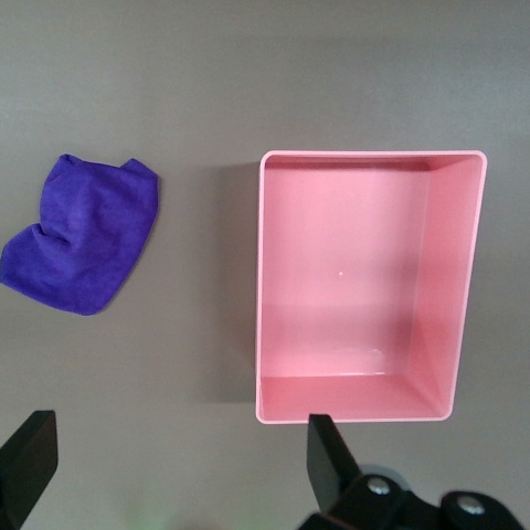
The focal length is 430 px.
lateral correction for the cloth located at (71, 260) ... Left
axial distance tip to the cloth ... 15.1 inches
